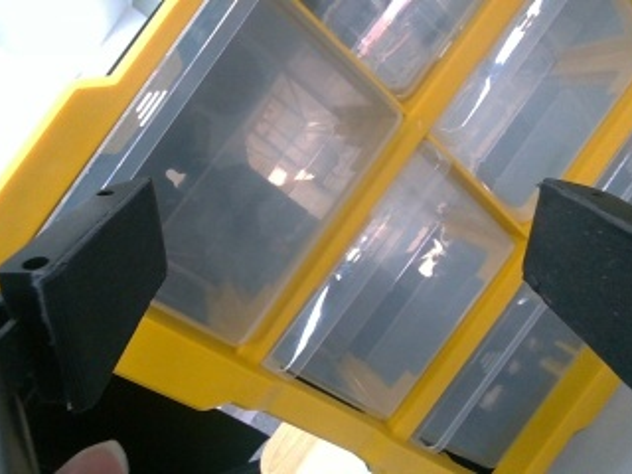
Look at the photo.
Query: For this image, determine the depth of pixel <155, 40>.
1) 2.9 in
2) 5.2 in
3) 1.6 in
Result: 2
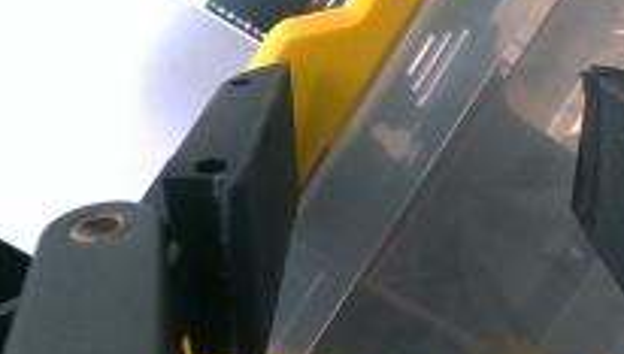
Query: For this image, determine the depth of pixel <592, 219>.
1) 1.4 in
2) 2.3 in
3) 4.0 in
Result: 3
